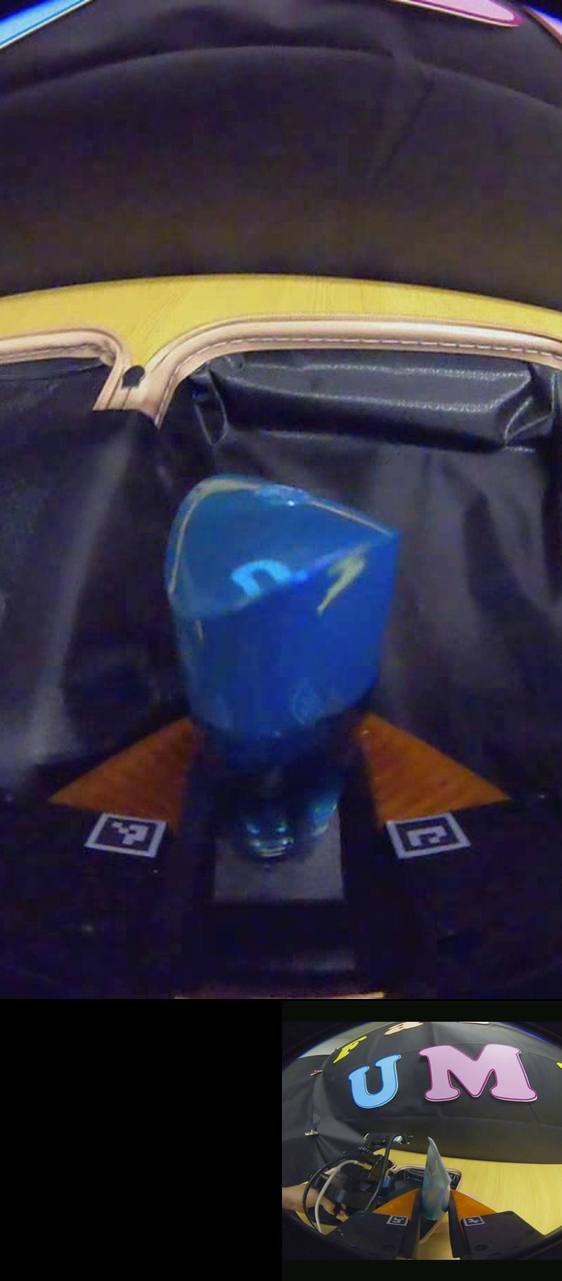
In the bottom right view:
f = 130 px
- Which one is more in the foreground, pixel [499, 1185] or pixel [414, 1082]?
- Pixel [499, 1185]
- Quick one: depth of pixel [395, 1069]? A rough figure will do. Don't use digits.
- Four hundred twelve millimetres
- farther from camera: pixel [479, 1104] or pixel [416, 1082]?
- Pixel [416, 1082]
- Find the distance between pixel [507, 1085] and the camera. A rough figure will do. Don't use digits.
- Two hundred sixty-four millimetres
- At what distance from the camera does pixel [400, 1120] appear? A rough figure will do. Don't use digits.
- Five hundred seventeen millimetres
